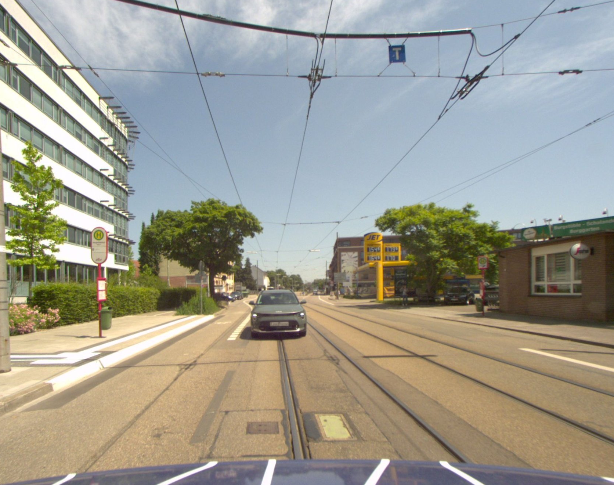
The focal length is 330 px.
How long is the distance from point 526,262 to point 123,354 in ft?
59.6

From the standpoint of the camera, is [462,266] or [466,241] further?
[462,266]

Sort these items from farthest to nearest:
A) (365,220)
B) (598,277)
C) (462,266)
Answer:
(462,266), (365,220), (598,277)

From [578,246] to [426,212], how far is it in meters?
17.0

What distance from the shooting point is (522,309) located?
17529mm

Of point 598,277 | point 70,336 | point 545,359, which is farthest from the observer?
point 598,277

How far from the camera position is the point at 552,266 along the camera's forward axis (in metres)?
16.6

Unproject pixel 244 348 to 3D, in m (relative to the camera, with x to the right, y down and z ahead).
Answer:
(-1.85, 3.04, 9.12)

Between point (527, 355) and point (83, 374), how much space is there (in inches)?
413

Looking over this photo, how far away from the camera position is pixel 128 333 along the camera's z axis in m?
11.8

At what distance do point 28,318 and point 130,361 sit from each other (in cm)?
601

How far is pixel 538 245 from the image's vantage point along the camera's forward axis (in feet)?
57.4

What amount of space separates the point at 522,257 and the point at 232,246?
1977cm

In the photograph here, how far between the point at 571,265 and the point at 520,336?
553cm

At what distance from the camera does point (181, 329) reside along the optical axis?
13.2 m

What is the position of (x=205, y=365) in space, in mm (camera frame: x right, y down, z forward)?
(-2393, 2825, 7198)

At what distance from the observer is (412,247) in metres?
30.4

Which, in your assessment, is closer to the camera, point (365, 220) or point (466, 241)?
point (365, 220)

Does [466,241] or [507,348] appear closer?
[507,348]

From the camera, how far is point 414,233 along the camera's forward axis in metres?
31.5

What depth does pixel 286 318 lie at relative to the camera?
10.9m

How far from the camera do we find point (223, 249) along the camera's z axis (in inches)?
1044

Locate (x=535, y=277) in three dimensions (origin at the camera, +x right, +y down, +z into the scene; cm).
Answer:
(1080, 180, 1725)
